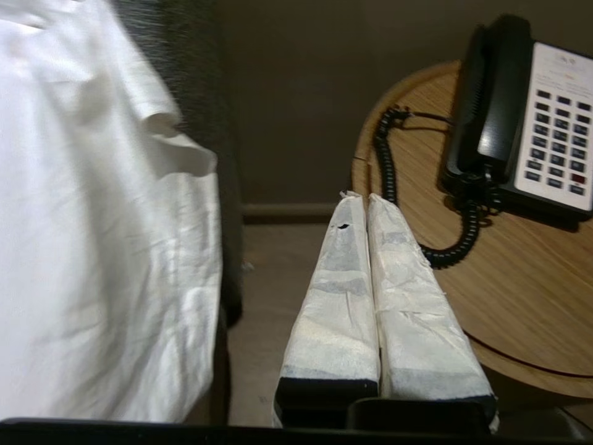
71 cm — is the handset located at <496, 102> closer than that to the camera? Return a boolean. true
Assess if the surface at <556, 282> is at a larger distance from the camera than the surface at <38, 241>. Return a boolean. true
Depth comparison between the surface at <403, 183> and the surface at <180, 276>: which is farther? Farther: the surface at <403, 183>
